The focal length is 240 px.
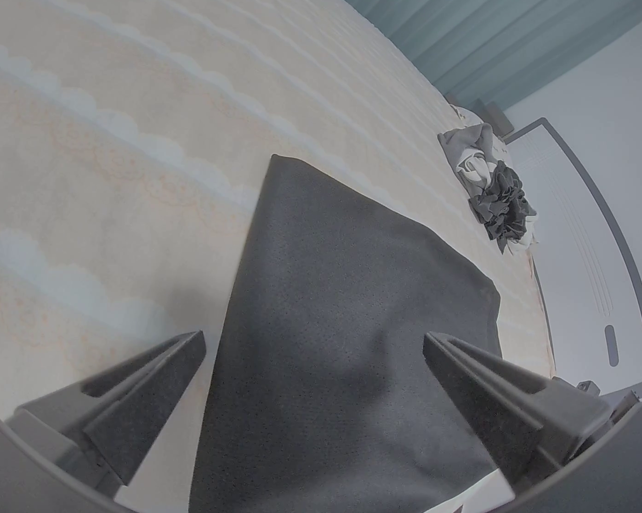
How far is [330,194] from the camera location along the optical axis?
6.30 inches

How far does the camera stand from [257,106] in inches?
5.88

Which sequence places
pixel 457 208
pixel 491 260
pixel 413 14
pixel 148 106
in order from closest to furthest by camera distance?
pixel 148 106 < pixel 457 208 < pixel 491 260 < pixel 413 14

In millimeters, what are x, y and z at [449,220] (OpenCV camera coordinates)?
(188, -48, 322)

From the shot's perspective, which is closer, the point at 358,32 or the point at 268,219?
the point at 268,219

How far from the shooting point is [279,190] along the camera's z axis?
0.447 feet

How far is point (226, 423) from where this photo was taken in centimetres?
8.4

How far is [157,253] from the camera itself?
88 millimetres

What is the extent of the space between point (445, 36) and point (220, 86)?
5.238 ft

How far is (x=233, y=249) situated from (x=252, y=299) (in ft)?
0.084

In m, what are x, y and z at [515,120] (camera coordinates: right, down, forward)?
(1.313, -0.847, 1.155)

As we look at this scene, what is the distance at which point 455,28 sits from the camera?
0.871m

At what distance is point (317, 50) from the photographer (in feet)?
0.824

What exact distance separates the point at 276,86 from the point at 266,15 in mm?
167

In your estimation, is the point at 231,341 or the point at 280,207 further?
the point at 280,207

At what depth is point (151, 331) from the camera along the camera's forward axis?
7.9 cm

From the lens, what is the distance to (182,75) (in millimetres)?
115

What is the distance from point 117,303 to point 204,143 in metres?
0.094

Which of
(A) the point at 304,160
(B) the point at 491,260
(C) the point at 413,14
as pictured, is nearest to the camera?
(A) the point at 304,160

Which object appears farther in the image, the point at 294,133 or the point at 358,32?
the point at 358,32

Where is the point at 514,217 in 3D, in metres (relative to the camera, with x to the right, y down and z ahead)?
(0.522, -0.088, 0.533)

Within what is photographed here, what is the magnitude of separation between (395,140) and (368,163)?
0.361ft

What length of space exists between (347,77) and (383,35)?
885 mm
